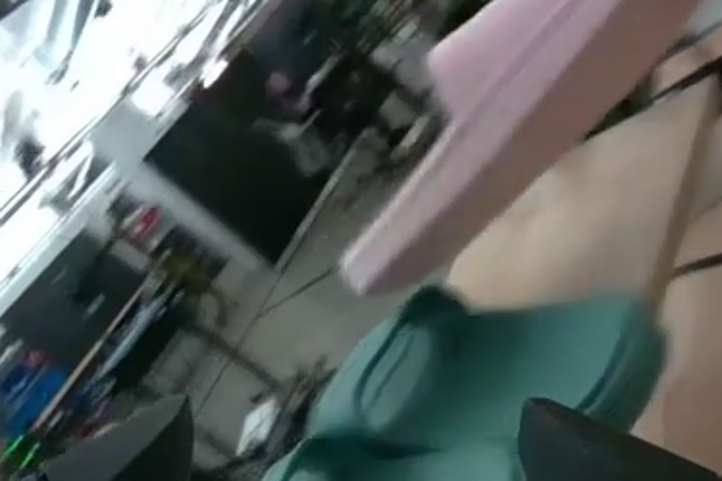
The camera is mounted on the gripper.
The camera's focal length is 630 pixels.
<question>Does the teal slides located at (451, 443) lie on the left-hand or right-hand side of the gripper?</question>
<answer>Right, no doubt.</answer>
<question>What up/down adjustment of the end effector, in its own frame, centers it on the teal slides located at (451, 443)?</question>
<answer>Nudge it 11.2 cm down.</answer>
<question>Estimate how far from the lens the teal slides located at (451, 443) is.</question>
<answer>Its depth is about 31.2 cm.</answer>
